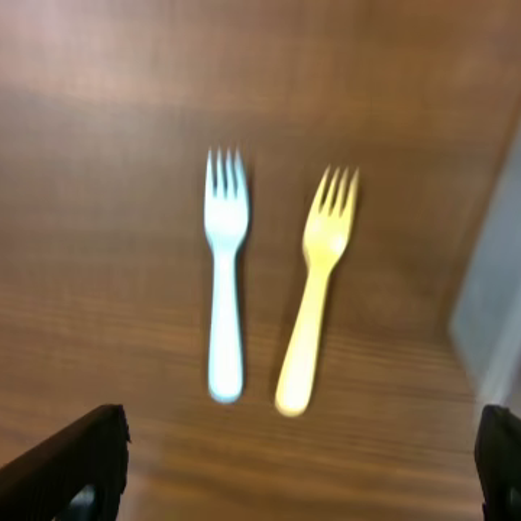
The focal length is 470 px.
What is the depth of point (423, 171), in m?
0.27
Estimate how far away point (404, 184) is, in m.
0.27
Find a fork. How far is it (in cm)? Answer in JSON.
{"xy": [327, 229], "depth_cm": 27.5}
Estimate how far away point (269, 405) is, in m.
0.32
